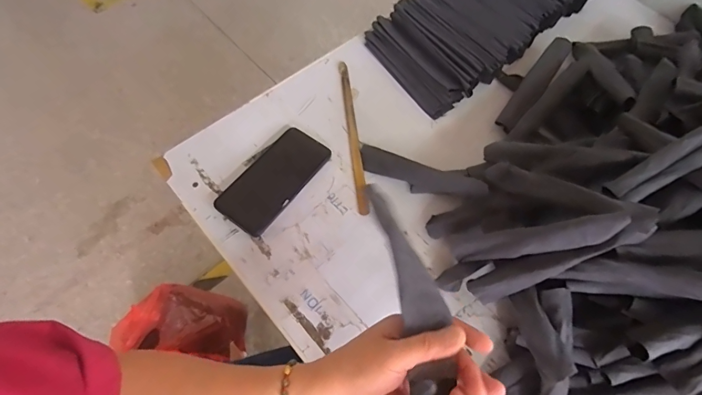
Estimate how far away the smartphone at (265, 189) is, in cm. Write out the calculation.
Edges: (312, 137), (234, 224)
True span parallel to the image plane ≈ 16.0 cm
Span in pixels = sqrt((312 - 234)^2 + (224 - 137)^2) = 117 px
Focal length ≈ 400 px
Distance = focal length * true span / span in pixels = 400 * 16.0 / 117 = 54.7 cm
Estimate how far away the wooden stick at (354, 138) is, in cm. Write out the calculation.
Edges: (342, 61), (364, 215)
True span parallel to the image plane ≈ 23.3 cm
Span in pixels = sqrt((364 - 342)^2 + (215 - 61)^2) = 156 px
Distance = focal length * true span / span in pixels = 400 * 23.3 / 156 = 59.7 cm
